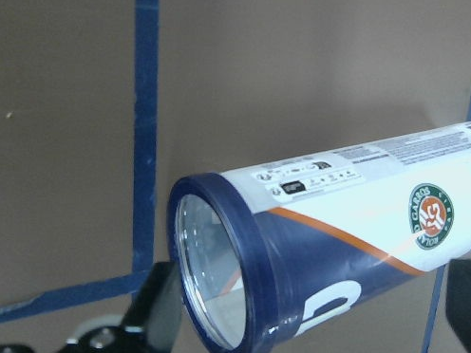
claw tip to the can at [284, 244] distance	15 mm
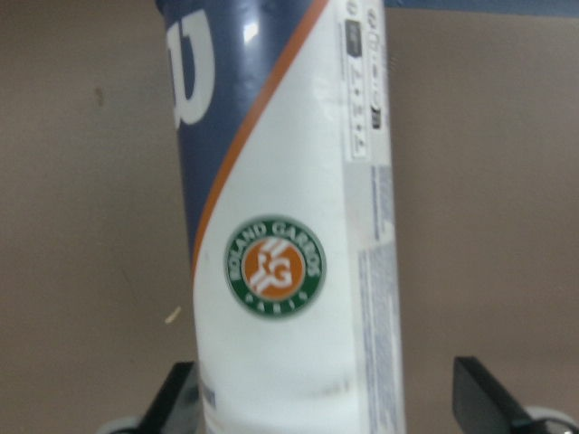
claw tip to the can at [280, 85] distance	111 mm
